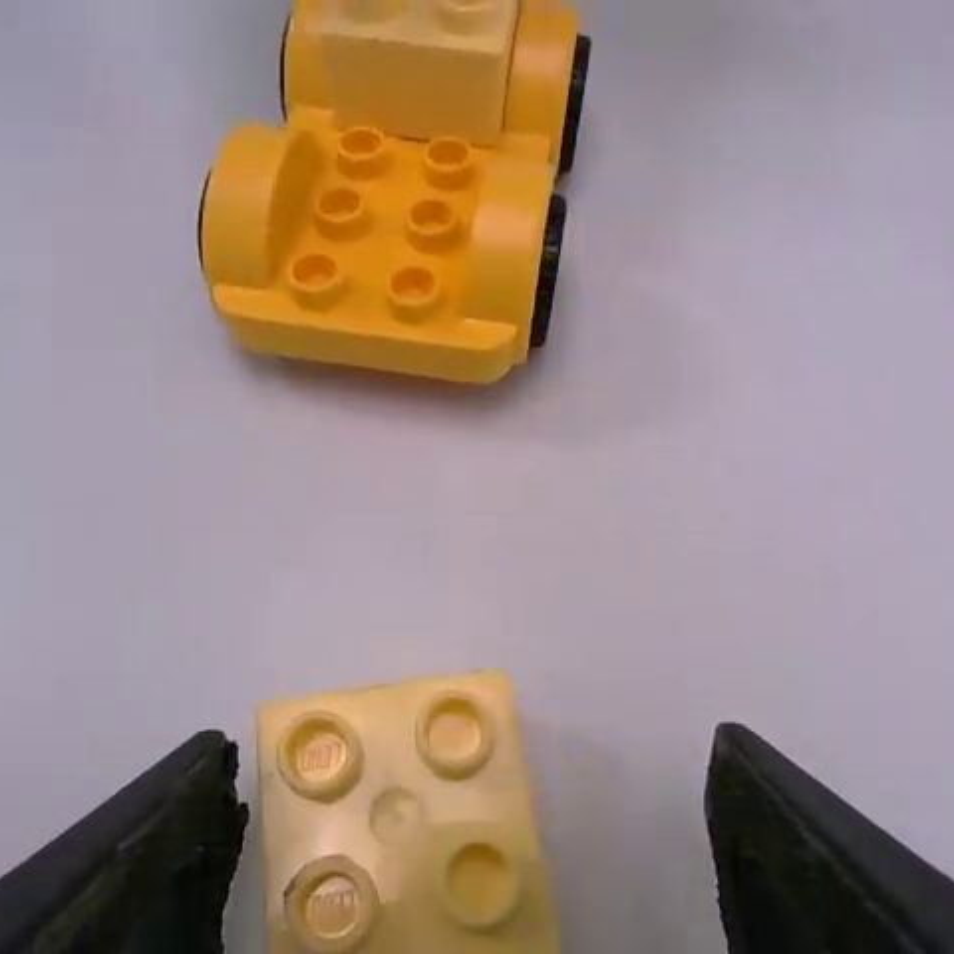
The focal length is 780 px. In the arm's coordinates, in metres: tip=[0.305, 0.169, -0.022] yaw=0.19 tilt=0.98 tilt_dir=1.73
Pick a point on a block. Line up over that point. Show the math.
Block: at (400, 843)
Spot straight below the gripper: (473, 772)
Offset right in the picture: about -0.009 m
Offset up in the picture: about -0.008 m
Picture right, in the arm's axes = (cos(yaw), sin(yaw)) = (cos(0.19), sin(0.19)) = (0.982, 0.189)
Picture up, in the arm's axes = (-sin(yaw), cos(yaw)) = (-0.189, 0.982)
Move = offset right * picture right + offset up * picture up = -0.009 * (0.982, 0.189) + (-0.008) * (-0.189, 0.982) = (-0.007, -0.010) m
Goal = tip + move = (0.305, 0.169) + (-0.007, -0.010) = (0.298, 0.159) m
Distance to move = sqrt((-0.007)^2 + (-0.010)^2) = 0.012 m
Already lined up (within 0.02 m)? 0.012 < 0.02, so yes
